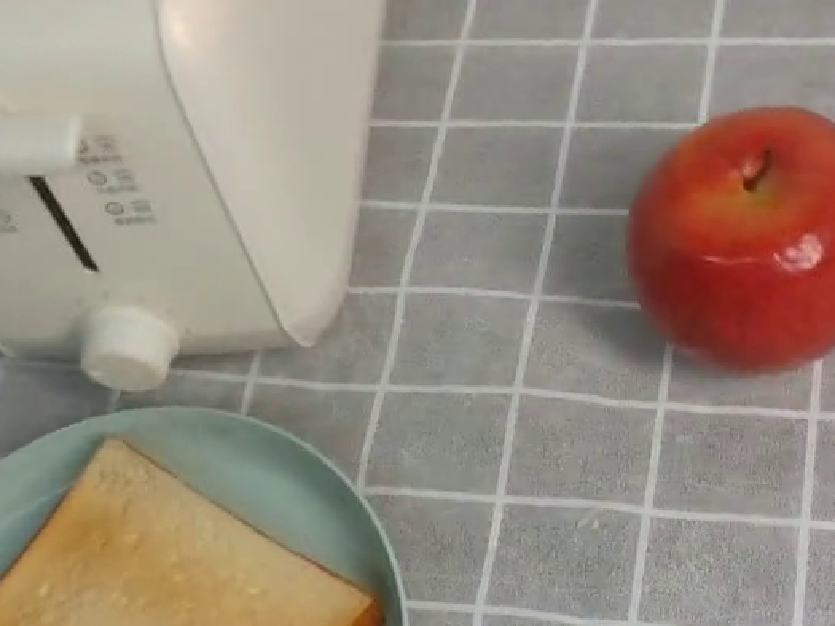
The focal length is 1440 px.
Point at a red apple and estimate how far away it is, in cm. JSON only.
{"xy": [764, 204], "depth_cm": 42.3}
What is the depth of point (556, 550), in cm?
46.1
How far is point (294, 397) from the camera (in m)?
0.510
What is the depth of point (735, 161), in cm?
43.1
